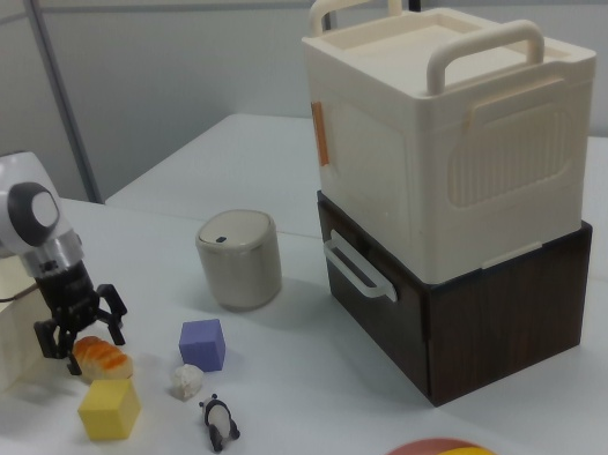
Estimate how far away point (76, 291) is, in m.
1.072
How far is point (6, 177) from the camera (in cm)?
96.7
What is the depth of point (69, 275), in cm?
106.3
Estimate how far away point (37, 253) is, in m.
1.032
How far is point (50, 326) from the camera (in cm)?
106.2
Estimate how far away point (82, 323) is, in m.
1.108
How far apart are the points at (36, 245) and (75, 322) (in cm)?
17.2
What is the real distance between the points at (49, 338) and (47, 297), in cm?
6.4
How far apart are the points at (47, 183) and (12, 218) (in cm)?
12.9
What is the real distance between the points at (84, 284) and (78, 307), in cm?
4.4
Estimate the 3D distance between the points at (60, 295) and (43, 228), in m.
0.142
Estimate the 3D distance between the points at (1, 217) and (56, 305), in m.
0.194
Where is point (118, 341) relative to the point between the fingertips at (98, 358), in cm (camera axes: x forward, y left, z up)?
2.6, -2.5, 2.6
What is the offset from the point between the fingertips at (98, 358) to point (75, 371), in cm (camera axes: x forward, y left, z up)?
-4.3, 2.3, -1.5
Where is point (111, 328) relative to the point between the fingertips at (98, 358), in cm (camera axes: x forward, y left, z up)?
2.0, -1.5, 4.8
